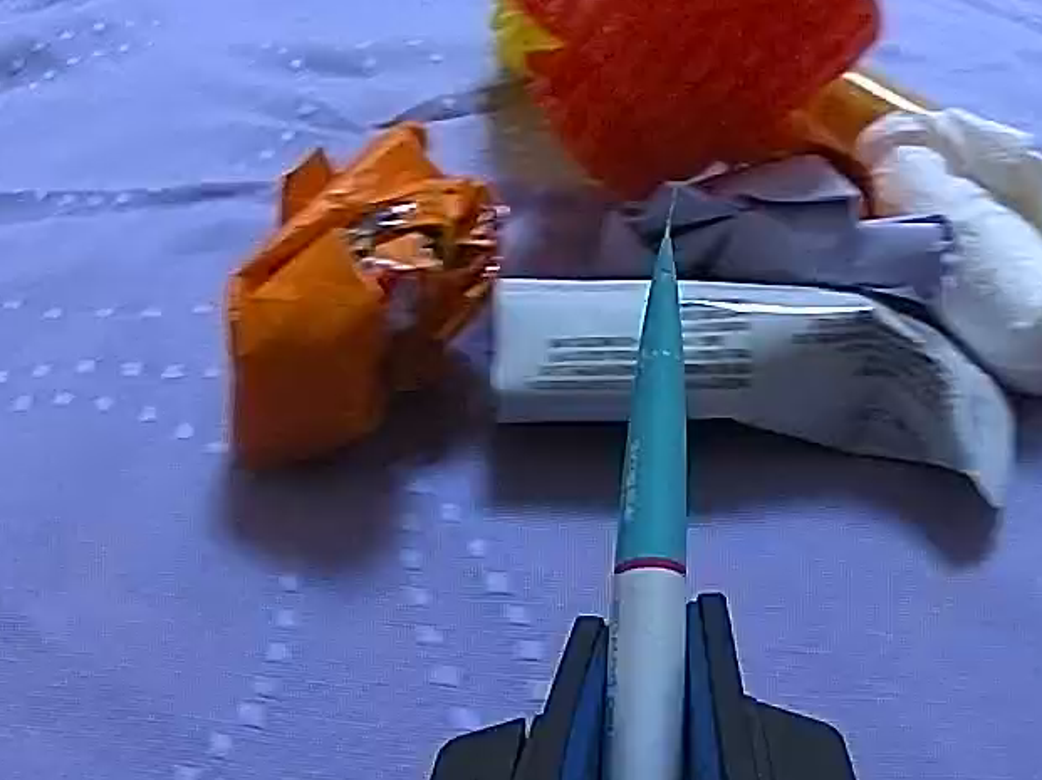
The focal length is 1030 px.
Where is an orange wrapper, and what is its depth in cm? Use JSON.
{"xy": [344, 304], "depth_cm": 15.4}
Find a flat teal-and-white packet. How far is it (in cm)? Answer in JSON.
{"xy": [653, 472], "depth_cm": 12.4}
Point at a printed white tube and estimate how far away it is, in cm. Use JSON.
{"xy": [767, 376], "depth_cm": 17.0}
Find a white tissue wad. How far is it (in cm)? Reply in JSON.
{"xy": [1034, 267], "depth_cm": 18.7}
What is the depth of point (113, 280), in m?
0.199
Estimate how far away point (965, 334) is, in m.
0.193
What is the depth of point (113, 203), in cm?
21.8
